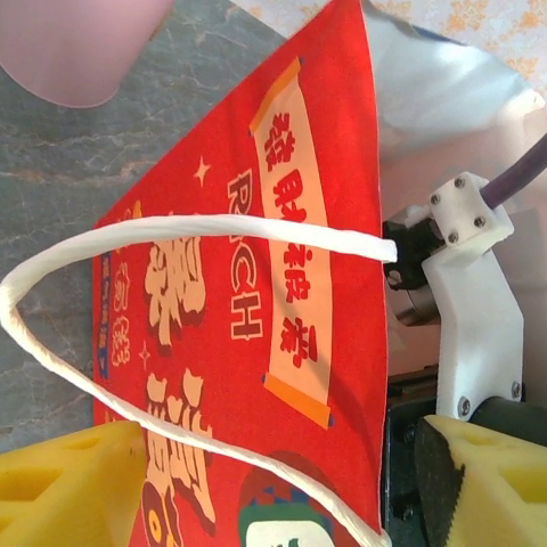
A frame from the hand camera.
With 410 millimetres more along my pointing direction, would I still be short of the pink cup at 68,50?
no
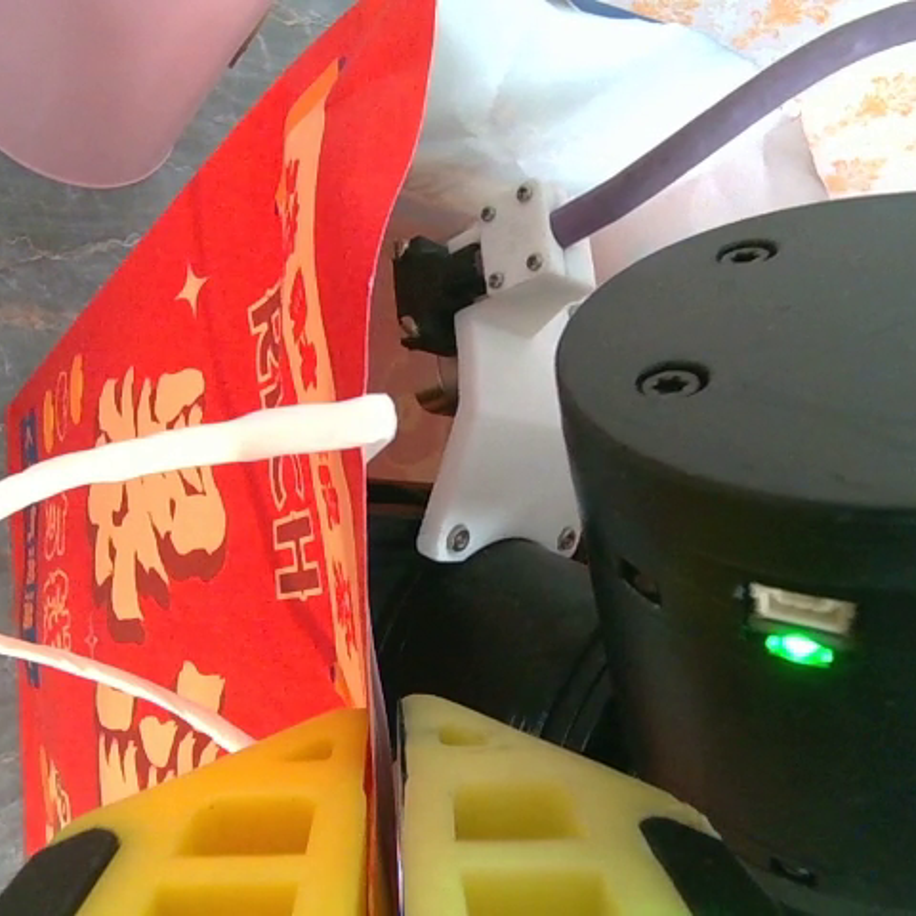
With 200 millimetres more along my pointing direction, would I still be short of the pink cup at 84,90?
yes
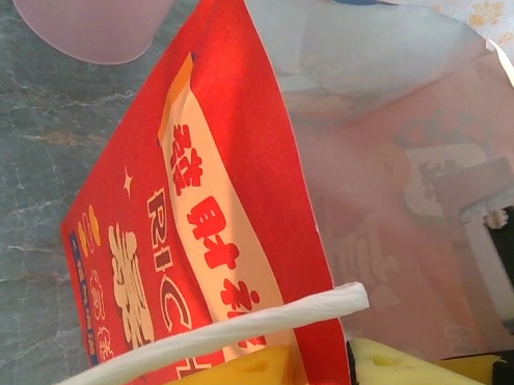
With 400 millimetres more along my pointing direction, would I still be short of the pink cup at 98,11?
no
